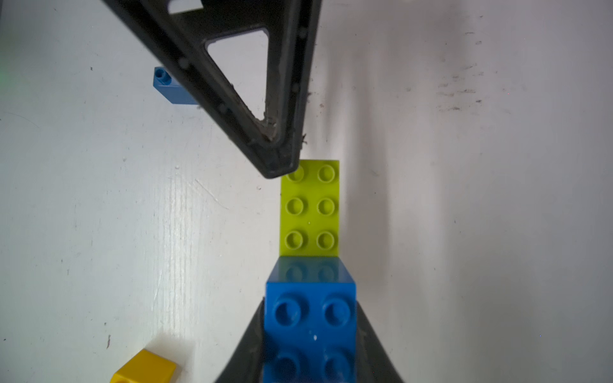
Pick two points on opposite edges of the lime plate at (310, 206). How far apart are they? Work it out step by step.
Actual span ≈ 3.1 cm
Opposite edges: (280, 208), (339, 208)
Apparent span = 339 - 280 = 59 px
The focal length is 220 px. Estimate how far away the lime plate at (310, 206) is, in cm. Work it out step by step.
Depth = focal length * actual span / apparent span = 220 * 3.1 / 59 = 11.6 cm
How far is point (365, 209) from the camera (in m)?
0.207
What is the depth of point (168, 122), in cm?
20.2
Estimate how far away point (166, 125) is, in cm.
20.2
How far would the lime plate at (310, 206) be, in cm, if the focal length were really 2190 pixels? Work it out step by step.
Depth = focal length * actual span / apparent span = 2190 * 3.1 / 59 = 115.1 cm
